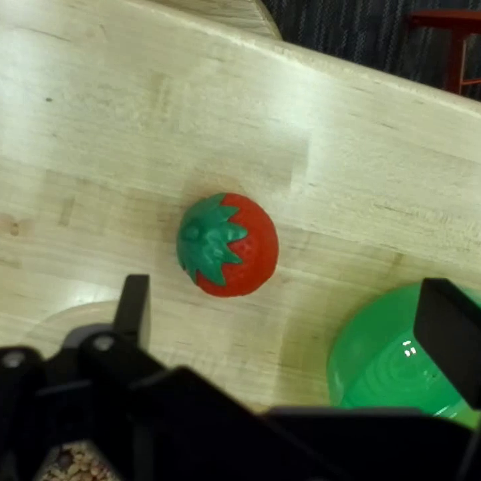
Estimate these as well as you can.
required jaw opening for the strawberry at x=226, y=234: 4 cm
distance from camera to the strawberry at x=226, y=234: 19 cm
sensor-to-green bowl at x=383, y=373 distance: 27 cm
